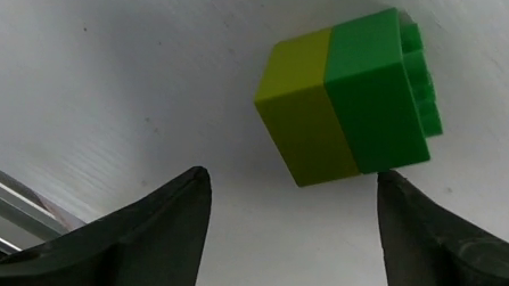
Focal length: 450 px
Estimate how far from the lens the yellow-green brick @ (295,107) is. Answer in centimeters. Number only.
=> 11.2
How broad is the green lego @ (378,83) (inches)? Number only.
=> 1.0
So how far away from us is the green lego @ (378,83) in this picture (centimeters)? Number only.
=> 10.5
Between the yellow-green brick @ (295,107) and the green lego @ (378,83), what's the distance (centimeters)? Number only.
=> 2.2
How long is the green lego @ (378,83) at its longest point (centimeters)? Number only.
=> 4.2
